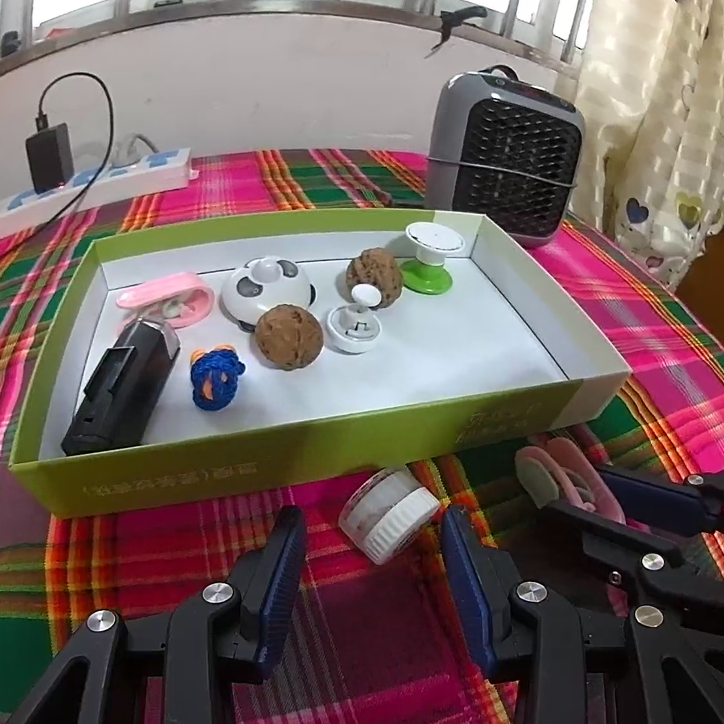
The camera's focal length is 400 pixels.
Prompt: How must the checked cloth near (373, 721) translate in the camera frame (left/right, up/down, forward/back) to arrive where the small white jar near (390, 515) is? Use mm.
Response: Right 4 mm, then up 60 mm, then forward 17 mm.

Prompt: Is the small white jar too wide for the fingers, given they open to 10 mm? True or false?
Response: True.

